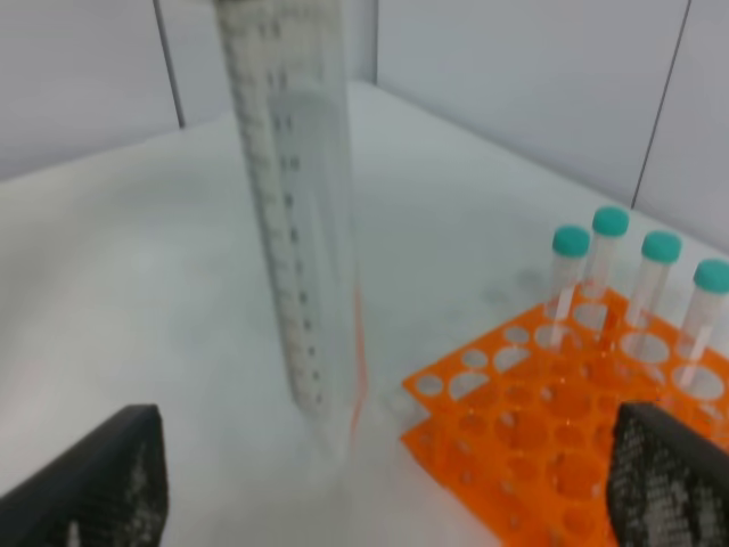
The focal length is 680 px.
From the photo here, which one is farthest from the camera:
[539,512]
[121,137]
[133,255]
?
[121,137]

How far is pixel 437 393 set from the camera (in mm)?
406

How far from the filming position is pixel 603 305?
45.4 centimetres

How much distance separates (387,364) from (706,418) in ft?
0.672

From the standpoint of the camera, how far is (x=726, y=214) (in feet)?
1.945

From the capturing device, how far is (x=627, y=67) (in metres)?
0.611

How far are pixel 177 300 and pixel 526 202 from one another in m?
0.347

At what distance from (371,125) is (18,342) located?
45.8cm

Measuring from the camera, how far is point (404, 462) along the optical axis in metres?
0.425

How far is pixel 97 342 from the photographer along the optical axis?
50.5cm

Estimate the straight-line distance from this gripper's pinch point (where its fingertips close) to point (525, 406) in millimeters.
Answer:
288

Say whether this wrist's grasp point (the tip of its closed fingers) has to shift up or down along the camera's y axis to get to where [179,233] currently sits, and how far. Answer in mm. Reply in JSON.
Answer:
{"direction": "up", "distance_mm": 71}

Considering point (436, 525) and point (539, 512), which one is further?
point (436, 525)

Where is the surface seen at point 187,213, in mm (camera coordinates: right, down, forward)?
(-165, -60, 647)

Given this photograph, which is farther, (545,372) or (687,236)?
(687,236)

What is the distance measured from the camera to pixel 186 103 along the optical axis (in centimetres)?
77.0

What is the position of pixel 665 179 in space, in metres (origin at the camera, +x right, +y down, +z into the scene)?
(0.274, -0.089, 0.626)

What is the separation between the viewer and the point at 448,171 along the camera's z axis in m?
0.723

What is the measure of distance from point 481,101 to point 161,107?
0.352 metres

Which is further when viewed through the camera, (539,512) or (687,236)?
(687,236)

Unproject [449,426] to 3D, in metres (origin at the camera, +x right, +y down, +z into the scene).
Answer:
(0.048, 0.082, 0.380)

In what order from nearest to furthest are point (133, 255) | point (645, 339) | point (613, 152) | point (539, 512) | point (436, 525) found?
1. point (539, 512)
2. point (436, 525)
3. point (645, 339)
4. point (133, 255)
5. point (613, 152)

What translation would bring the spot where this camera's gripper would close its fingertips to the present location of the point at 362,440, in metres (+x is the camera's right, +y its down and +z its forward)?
(-0.004, 0.073, 0.319)

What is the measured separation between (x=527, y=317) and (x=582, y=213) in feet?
0.841

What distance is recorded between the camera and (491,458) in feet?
1.187

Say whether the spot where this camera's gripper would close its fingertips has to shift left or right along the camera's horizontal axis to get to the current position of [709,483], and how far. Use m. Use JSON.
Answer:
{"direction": "right", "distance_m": 0.040}

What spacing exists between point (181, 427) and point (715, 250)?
47.5 centimetres
